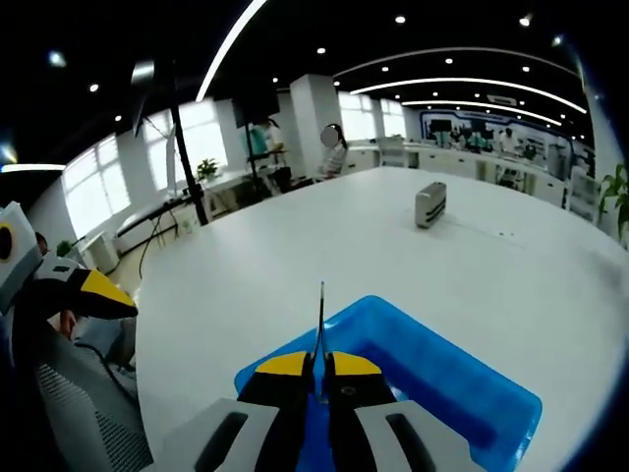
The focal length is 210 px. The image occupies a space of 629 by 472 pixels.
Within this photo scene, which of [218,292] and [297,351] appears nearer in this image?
[297,351]

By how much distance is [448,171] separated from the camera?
2009 millimetres

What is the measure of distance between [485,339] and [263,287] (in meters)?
0.273

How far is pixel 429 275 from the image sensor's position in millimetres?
240

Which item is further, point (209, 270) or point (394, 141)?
point (394, 141)

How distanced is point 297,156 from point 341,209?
14.820 feet

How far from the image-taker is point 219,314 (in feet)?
0.770

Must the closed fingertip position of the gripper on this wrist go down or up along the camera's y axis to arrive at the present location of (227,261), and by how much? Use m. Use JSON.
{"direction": "up", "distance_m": 0.046}

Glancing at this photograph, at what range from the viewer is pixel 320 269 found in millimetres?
291

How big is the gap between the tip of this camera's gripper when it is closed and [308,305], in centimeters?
10.8

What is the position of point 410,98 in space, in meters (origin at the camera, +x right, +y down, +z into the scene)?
(2.941, -4.849, 4.734)

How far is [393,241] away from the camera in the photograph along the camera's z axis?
12.98 inches

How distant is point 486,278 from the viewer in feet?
0.682

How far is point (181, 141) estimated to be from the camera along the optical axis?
1.888 ft

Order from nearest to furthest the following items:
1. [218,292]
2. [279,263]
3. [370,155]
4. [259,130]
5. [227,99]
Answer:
[218,292] < [279,263] < [259,130] < [370,155] < [227,99]

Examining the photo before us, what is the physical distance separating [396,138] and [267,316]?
2.971 metres

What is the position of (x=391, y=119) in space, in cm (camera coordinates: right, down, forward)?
(235.3, -420.0, 528.1)

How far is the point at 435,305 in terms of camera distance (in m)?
0.196

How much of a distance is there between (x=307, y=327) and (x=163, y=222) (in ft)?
13.738

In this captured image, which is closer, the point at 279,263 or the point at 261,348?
the point at 261,348

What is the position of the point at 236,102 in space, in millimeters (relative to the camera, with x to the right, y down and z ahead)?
(-748, -1388, 1451)

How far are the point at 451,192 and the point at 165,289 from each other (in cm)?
78.3

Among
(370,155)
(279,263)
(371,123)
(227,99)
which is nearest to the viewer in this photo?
(279,263)

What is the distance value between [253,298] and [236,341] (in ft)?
0.231

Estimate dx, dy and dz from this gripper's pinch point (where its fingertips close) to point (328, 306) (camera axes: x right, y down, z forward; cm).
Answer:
(0.9, -0.2, 10.1)

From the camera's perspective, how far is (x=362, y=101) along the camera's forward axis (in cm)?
461.1

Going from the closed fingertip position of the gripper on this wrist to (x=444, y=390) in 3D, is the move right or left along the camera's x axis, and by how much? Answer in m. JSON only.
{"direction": "right", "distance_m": 0.088}
